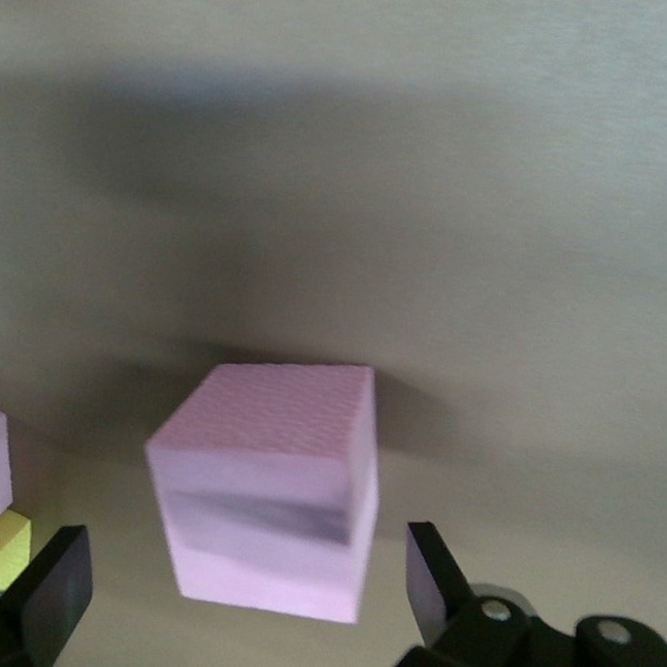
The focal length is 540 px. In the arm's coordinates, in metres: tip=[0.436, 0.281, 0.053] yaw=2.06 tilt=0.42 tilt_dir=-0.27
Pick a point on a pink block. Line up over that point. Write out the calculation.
Pink block: pixel (268, 485)
Going straight down, the gripper lands at: (250, 531)
Error right in the picture ≈ 0.007 m
Error up in the picture ≈ 0.021 m
Picture right, in the arm's axes = (cos(yaw), sin(yaw)) = (cos(2.06), sin(2.06)) = (-0.470, 0.883)
Picture up, in the arm's axes = (-sin(yaw), cos(yaw)) = (-0.883, -0.470)
Move = error right * picture right + error up * picture up = 0.007 * (-0.470, 0.883) + 0.021 * (-0.883, -0.470) = (-0.022, -0.004) m
Goal = tip + move = (0.436, 0.281) + (-0.022, -0.004) = (0.414, 0.277) m
Distance to move = sqrt((-0.022)^2 + (-0.004)^2) = 0.022 m
Lined up before the move (within 0.02 m)? 0.022 >= 0.02, so no
